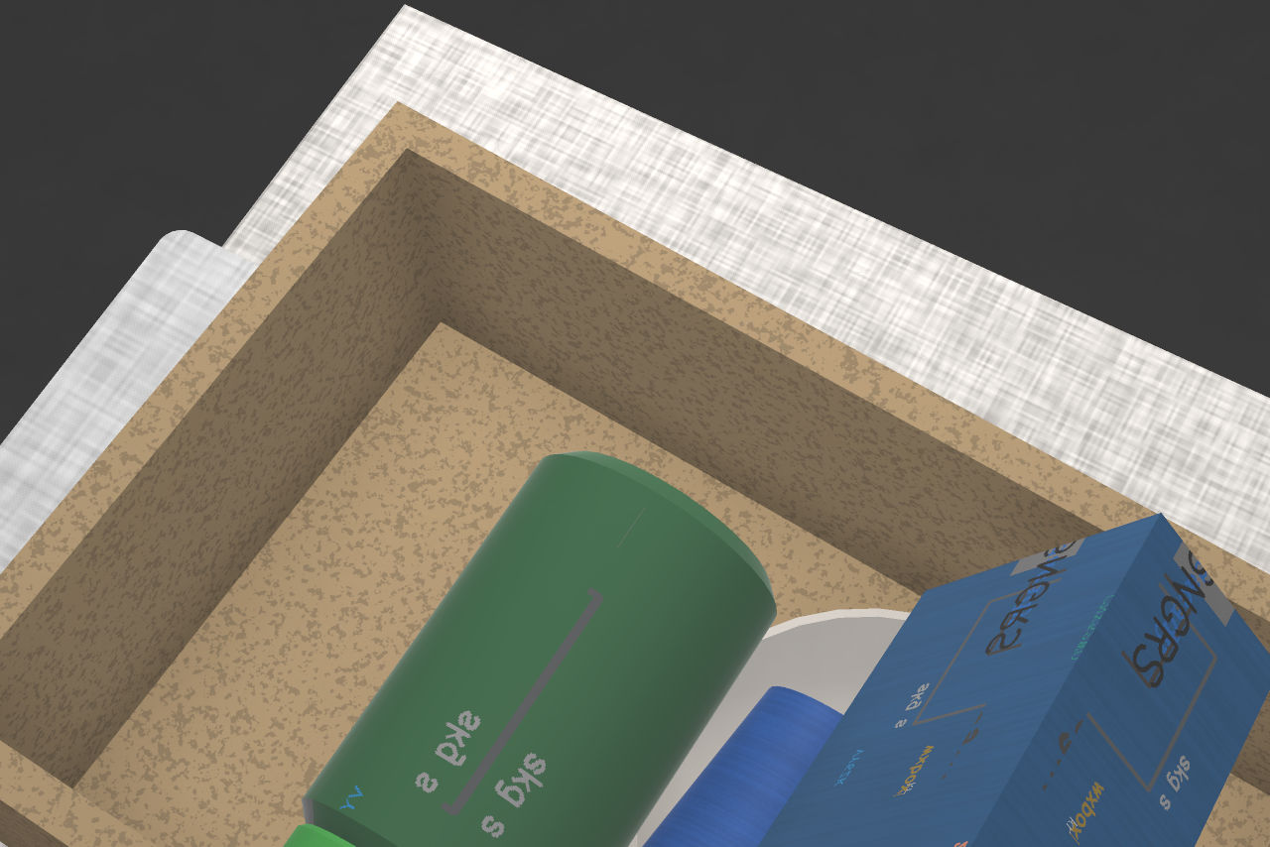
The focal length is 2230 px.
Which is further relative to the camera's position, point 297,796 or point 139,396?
point 139,396

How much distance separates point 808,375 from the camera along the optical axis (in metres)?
0.71

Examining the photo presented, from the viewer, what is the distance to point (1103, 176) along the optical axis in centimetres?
196.5

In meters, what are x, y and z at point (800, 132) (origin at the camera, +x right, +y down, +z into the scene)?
(0.148, -0.260, 1.992)

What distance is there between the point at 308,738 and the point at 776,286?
0.25 meters

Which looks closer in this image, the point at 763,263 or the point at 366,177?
the point at 366,177

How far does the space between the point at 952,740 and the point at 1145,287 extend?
137.7 centimetres

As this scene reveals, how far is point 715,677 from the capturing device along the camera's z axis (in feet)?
2.09

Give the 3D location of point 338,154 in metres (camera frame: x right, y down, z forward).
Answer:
(-0.118, -0.107, 0.887)

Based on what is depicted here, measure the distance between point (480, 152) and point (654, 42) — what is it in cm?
132.6

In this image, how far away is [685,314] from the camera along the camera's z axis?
72.2 centimetres

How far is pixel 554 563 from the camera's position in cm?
62.3

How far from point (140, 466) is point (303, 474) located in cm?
11.9

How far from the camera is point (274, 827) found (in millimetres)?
758

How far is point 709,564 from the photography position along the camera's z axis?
0.63 metres

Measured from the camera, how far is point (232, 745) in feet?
2.53

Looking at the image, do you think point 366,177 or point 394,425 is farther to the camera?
point 394,425

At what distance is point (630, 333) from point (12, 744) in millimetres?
242

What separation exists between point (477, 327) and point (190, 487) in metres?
0.15

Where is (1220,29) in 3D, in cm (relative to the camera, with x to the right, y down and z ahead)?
(53.5, -36.0, 203.5)

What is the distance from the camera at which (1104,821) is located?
574mm
